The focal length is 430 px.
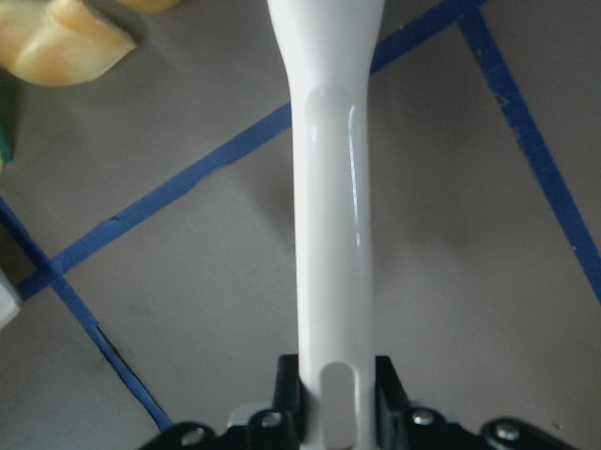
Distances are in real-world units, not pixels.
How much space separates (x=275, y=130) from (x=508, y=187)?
11.0 cm

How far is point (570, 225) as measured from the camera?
0.656 feet

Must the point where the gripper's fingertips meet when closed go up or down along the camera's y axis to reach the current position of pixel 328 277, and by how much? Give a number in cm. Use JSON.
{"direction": "up", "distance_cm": 4.3}

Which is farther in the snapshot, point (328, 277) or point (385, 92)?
point (385, 92)

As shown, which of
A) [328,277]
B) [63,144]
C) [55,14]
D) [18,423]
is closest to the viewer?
[328,277]

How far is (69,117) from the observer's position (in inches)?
8.12

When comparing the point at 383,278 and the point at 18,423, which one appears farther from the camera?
the point at 18,423

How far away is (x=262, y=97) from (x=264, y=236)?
0.218 ft

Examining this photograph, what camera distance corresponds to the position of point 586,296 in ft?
0.68

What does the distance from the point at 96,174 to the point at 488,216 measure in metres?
0.19

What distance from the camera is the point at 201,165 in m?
0.21

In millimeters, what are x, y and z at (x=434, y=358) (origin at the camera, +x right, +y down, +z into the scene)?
(66, 71, 224)

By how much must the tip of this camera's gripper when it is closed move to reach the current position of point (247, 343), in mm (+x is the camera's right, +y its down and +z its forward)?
(-42, 5, 72)

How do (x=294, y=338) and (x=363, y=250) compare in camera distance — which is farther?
(x=294, y=338)

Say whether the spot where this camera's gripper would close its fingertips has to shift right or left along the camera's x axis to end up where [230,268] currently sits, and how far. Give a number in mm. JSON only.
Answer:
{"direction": "left", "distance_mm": 49}

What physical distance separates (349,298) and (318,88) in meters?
0.07

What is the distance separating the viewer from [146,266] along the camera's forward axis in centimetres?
22.5

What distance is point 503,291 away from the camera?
0.693 ft

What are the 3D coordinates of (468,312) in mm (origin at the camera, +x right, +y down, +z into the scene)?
(81, 45, 216)

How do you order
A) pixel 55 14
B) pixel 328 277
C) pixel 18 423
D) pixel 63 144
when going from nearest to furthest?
pixel 328 277 < pixel 55 14 < pixel 63 144 < pixel 18 423

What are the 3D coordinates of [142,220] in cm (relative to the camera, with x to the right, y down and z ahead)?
(-8.2, -0.1, 21.8)

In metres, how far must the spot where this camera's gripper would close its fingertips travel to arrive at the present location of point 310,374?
0.03

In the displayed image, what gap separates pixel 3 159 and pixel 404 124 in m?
0.20

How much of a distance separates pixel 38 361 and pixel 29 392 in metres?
0.02

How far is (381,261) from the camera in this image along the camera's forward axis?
213 millimetres

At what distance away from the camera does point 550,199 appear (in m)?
0.20

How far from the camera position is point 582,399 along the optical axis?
22.3 centimetres
